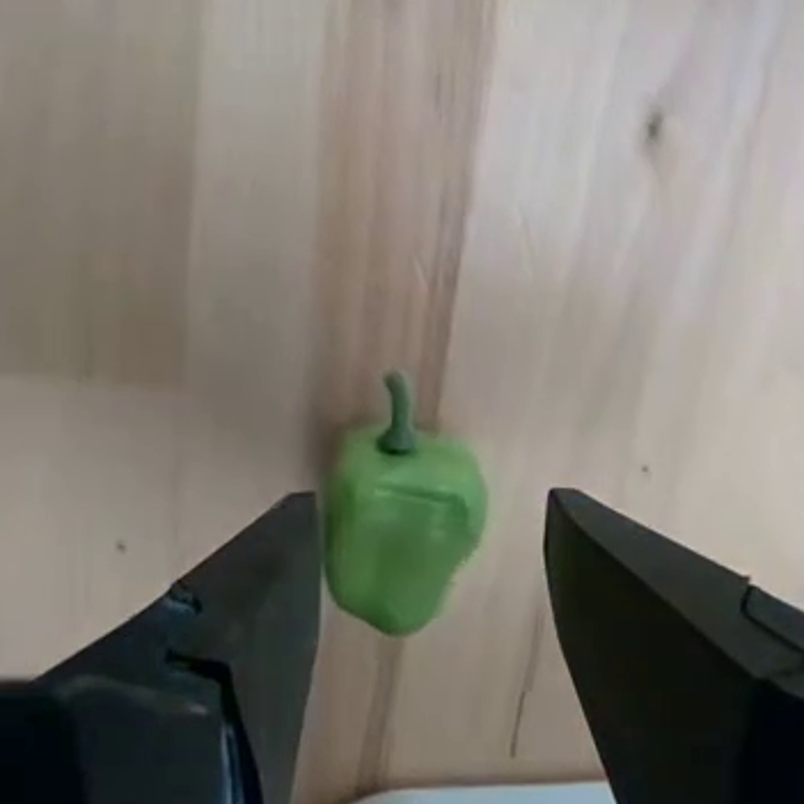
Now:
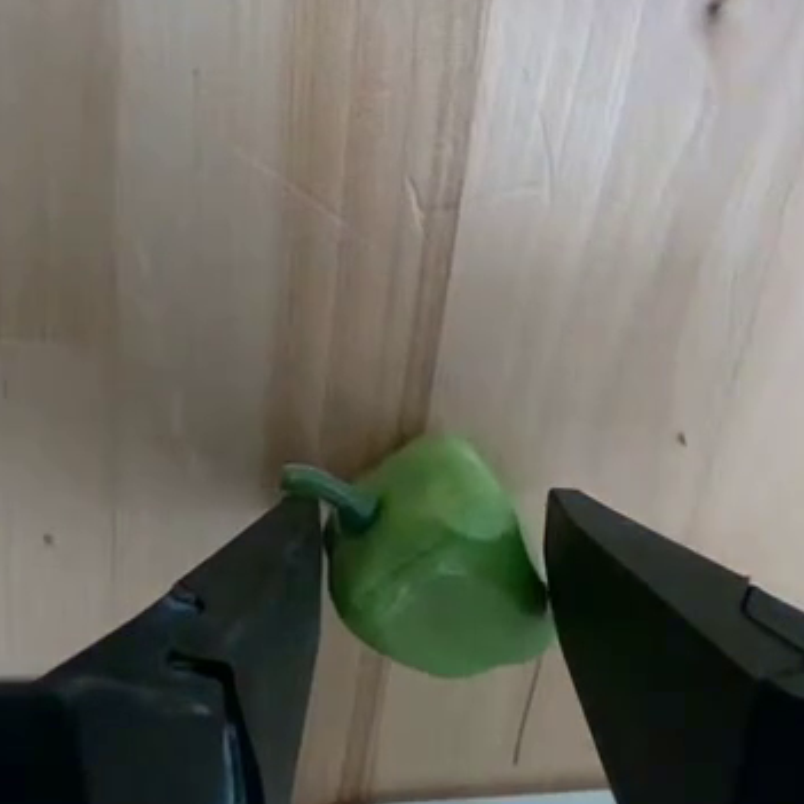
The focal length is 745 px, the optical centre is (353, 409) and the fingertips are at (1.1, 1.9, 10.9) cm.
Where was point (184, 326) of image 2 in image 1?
[238, 363]
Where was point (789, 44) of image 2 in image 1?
[714, 162]
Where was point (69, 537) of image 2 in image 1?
[139, 544]
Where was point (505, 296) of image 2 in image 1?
[496, 348]
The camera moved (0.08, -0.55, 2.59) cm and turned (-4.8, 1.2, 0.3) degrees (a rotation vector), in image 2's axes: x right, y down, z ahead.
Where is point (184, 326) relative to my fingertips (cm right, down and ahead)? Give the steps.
Match in image 1: (238, 363)
Lens distortion: small
With the camera's turn undone = (238, 363) rotated by (4.8, -1.2, -0.3) degrees = (220, 300)
Shift in x = 220 - 184 = 36 px
Pixels from centre = 220 - 353 = -133 px
Depth = (focal length * move right - pixels from centre * move ahead) / shift = (745 * 0.08 - (-133) * 2.59) / 36 = (59.6 - (-344.47)) / 36 = 404.07 / 36 = 11.2 cm
Right of the camera = (x - centre x) * depth / focal length = (184 - 353) * 11.2 / 745 = -2.5 cm
Down from the camera = (y - centre y) * depth / focal length = (326 - 409) * 11.2 / 745 = -1.2 cm
Offset = (right, down, depth) - fingertips = (-2.5, -1.2, 11.2) - (1.1, 1.9, 10.9) = (-3.6, -3.1, 0.3) cm
Is that point where the fingertips would close? no
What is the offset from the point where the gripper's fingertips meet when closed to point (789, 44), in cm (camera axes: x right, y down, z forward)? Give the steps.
Match in image 1: (714, 162)
Lens distortion: small
With the camera's turn undone = (714, 162) rotated by (4.8, -1.2, -0.3) degrees = (705, 92)
Shift in x = 705 - 789 = -84 px
Pixels from centre = 705 - 353 = 352 px
Depth = (focal length * move right - pixels from centre * move ahead) / shift = (745 * 0.08 - 352 * 2.59) / (-84) = (59.6 - 911.68) / (-84) = -852.08 / (-84) = 10.1 cm
Right of the camera = (x - centre x) * depth / focal length = (789 - 353) * 10.1 / 745 = 5.9 cm
Down from the camera = (y - centre y) * depth / focal length = (44 - 409) * 10.1 / 745 = -4.9 cm
Offset = (right, down, depth) - fingertips = (5.9, -4.9, 10.1) - (1.1, 1.9, 10.9) = (4.8, -6.8, -0.8) cm
Is that point where the fingertips would close? no
